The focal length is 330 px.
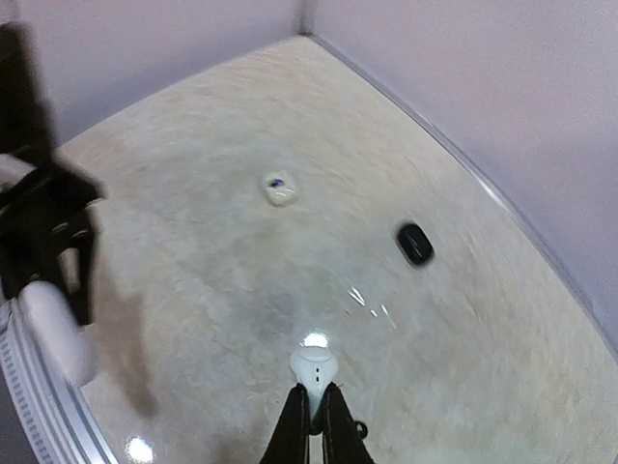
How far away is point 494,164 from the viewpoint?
0.53 metres

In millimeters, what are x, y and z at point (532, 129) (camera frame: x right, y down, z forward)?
(352, -161, 423)

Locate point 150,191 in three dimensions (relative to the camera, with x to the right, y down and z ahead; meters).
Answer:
(-0.250, -0.061, 0.472)

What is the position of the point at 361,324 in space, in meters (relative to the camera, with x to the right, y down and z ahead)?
(0.065, 0.119, 0.405)

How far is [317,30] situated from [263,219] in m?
0.53

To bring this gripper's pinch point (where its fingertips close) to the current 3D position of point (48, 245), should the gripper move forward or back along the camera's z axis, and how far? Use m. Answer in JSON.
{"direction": "forward", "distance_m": 0.063}

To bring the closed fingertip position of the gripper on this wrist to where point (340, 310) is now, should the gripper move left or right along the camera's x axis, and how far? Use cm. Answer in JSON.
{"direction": "right", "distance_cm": 3.7}

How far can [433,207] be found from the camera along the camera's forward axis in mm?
494

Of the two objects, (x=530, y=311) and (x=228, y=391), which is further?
(x=530, y=311)

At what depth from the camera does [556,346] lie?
1.304 feet

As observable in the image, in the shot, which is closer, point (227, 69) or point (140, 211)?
point (140, 211)

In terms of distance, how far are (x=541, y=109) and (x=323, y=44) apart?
0.50m

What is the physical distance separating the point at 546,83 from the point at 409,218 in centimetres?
30.0

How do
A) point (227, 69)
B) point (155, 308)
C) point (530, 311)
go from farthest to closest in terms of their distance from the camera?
point (227, 69), point (530, 311), point (155, 308)

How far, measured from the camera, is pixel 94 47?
1.469 feet

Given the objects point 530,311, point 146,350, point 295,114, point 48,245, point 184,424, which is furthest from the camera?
point 295,114

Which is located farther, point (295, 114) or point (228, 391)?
point (295, 114)

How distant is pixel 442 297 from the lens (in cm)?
42.8

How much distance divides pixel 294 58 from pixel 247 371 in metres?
0.61

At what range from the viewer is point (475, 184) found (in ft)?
1.72

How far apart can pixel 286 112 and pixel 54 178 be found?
45.1cm

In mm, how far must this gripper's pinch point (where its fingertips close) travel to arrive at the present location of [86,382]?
148

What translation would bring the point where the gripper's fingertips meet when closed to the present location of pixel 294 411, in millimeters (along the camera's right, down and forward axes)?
(-5, -6, -17)

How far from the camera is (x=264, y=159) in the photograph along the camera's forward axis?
0.51m

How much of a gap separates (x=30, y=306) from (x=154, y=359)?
260 millimetres

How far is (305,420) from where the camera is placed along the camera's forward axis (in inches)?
2.94

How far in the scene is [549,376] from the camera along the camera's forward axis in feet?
1.23
